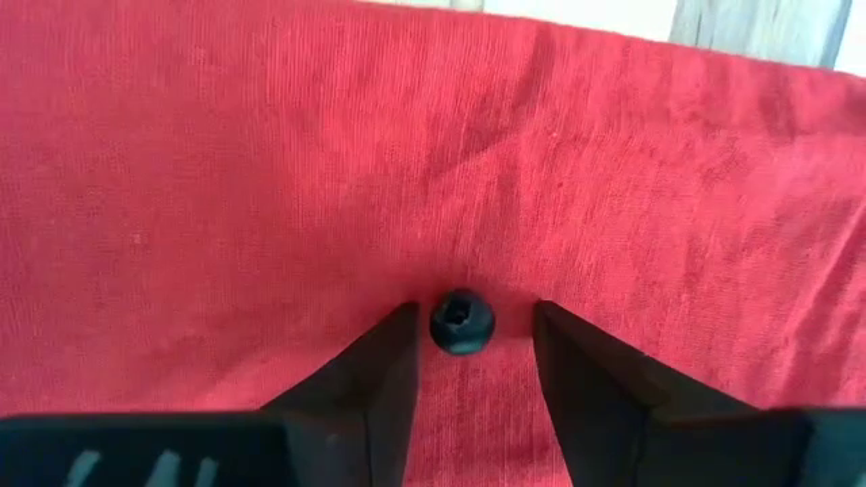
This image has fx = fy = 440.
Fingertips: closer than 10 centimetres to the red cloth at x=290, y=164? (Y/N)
Y.
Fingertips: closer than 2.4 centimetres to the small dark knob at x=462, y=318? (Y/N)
Y.
